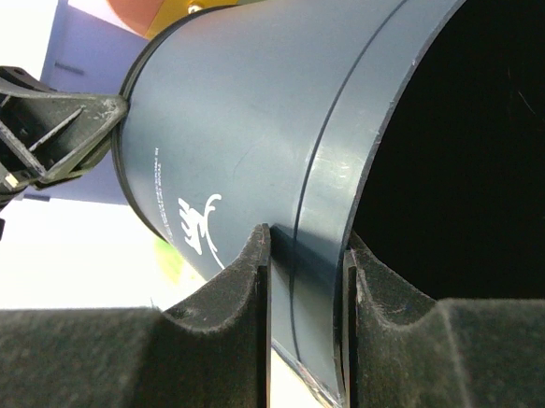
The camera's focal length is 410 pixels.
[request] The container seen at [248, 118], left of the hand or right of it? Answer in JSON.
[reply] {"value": "left"}
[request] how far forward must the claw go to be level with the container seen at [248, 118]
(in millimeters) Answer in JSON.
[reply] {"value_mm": 38}
